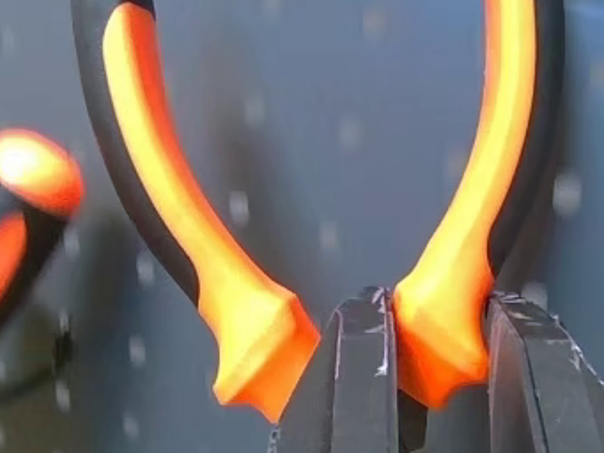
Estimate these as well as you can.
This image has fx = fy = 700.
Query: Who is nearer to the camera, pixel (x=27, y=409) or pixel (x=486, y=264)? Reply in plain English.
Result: Looks like pixel (x=486, y=264).
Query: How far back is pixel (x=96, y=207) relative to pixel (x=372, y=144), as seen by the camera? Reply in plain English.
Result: My estimate is 0.040 m.
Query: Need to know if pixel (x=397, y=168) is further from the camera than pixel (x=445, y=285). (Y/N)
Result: Y.
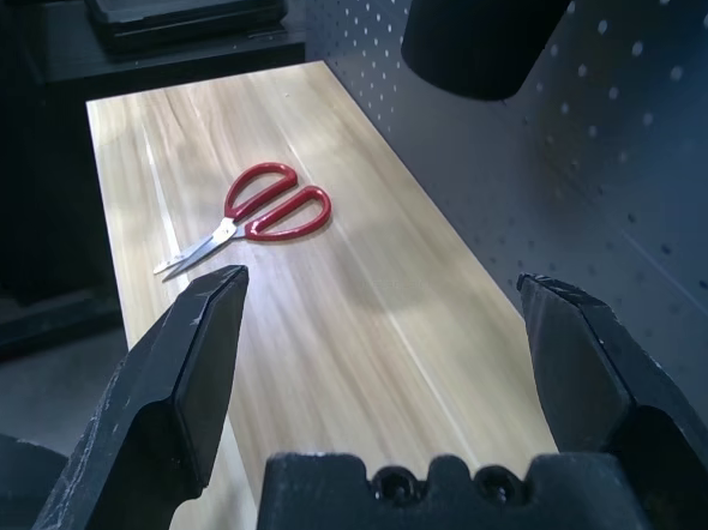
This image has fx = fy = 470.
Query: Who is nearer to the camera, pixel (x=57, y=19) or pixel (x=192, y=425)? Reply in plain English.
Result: Looks like pixel (x=192, y=425).
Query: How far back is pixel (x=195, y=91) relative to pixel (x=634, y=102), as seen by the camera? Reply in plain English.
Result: My estimate is 0.311 m.
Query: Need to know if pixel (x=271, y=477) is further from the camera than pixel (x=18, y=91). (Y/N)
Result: N.
